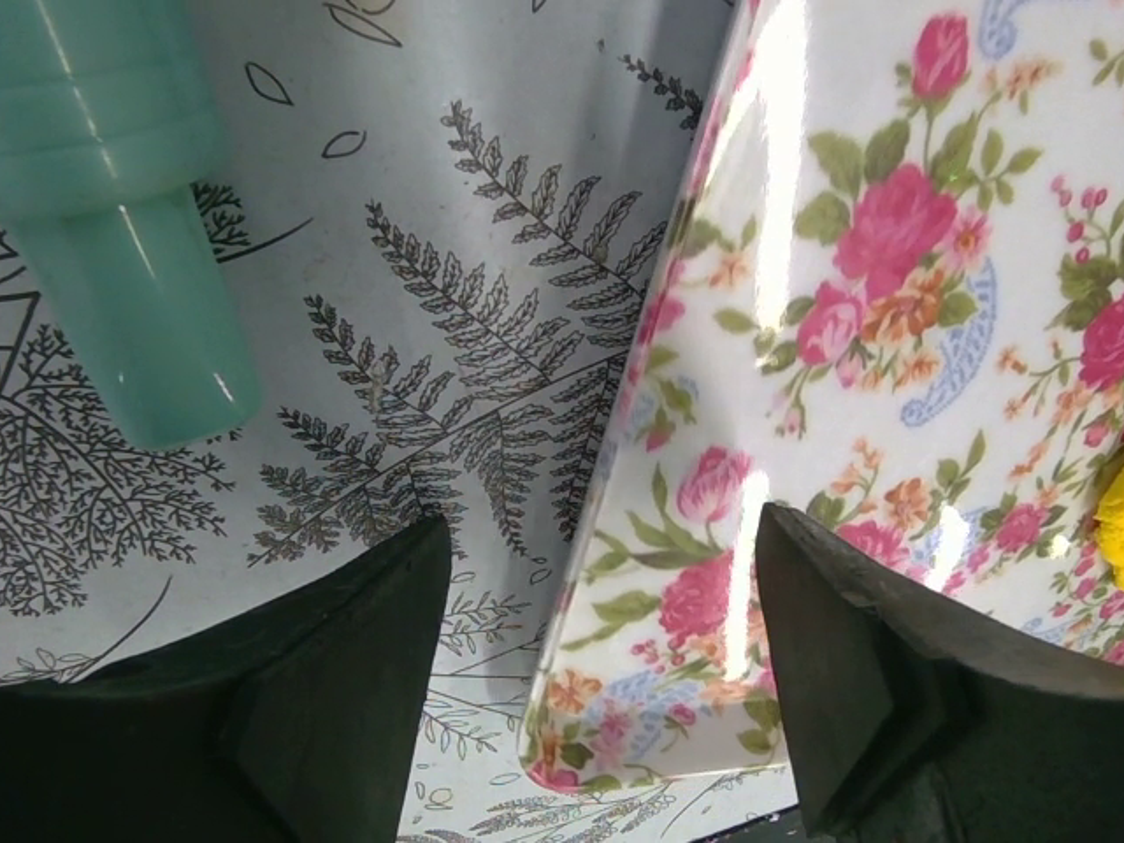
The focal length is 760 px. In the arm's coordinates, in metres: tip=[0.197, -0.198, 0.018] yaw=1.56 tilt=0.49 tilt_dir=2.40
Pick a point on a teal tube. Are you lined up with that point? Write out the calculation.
Teal tube: pixel (37, 97)
Where the gripper would land: (588, 500)
Gap right in the image ≈ -0.065 m
Gap up in the image ≈ 0.081 m
Image right, in the arm's axes = (cos(yaw), sin(yaw)) = (cos(1.56), sin(1.56)) = (0.011, 1.000)
Image up, in the arm's axes = (-sin(yaw), cos(yaw)) = (-1.000, 0.011)
Move = gap right × image right + gap up × image up = -0.065 × (0.011, 1.000) + 0.081 × (-1.000, 0.011) = (-0.082, -0.064) m
Goal = tip + move = (0.197, -0.198) + (-0.082, -0.064) = (0.115, -0.262) m
Length of the move = √((-0.082)² + (-0.064)²) = 0.104 m
Lined up (within 0.02 m)? 0.104 ≥ 0.02, so no
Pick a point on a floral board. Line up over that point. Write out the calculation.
Floral board: pixel (1015, 215)
Where the gripper would land: (588, 500)
Gap right in the image ≈ 0.091 m
Gap up in the image ≈ 0.052 m
Image right, in the arm's axes = (cos(yaw), sin(yaw)) = (cos(1.56), sin(1.56)) = (0.011, 1.000)
Image up, in the arm's axes = (-sin(yaw), cos(yaw)) = (-1.000, 0.011)
Move = gap right × image right + gap up × image up = 0.091 × (0.011, 1.000) + 0.052 × (-1.000, 0.011) = (-0.051, 0.092) m
Goal = tip + move = (0.197, -0.198) + (-0.051, 0.092) = (0.146, -0.106) m
Length of the move = √((-0.051)² + 0.092²) = 0.105 m
Lined up already (within 0.02 m)? 0.105 ≥ 0.02, so no
